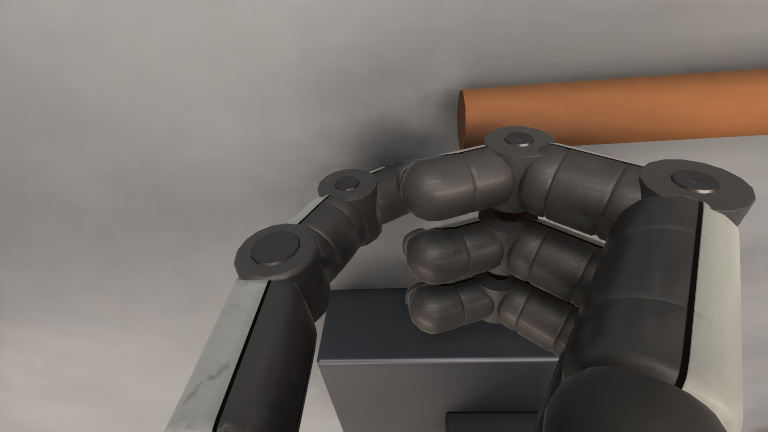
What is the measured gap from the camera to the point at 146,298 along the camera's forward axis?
194 mm

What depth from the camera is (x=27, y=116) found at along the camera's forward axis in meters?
0.130

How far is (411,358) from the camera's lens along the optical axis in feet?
0.493

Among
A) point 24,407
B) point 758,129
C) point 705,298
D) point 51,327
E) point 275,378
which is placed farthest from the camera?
point 24,407

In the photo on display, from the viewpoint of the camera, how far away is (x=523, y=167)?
82mm

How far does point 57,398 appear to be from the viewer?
0.908 feet

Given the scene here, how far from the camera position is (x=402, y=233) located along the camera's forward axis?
158mm

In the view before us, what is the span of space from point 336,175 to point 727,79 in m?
0.116

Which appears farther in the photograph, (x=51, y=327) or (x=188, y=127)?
(x=51, y=327)

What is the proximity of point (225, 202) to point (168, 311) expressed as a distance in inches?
3.68

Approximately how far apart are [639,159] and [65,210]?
0.764ft

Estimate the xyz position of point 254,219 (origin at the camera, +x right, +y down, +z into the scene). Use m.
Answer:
(-0.056, 0.002, 0.156)

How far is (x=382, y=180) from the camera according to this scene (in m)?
0.119

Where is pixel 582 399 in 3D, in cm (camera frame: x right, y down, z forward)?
(2.2, 2.1, 4.1)

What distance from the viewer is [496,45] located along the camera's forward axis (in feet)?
0.359

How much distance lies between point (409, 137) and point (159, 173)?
0.326ft

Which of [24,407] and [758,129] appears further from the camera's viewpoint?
[24,407]

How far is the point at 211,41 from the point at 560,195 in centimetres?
10.9

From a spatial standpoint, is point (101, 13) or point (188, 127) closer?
point (101, 13)

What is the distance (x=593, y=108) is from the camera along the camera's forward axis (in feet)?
0.335

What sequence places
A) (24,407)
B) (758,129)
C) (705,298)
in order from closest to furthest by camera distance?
(705,298)
(758,129)
(24,407)

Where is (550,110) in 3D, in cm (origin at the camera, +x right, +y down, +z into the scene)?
(4.7, -3.0, 10.3)

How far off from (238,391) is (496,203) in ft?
0.218
